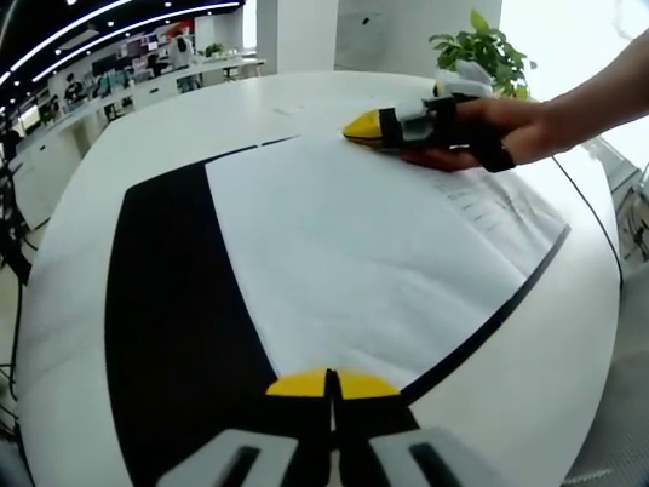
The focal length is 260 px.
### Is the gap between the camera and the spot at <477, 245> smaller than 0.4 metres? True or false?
True

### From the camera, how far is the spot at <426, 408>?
105 millimetres

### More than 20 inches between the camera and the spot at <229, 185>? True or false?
False

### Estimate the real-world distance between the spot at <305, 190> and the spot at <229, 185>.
80 millimetres

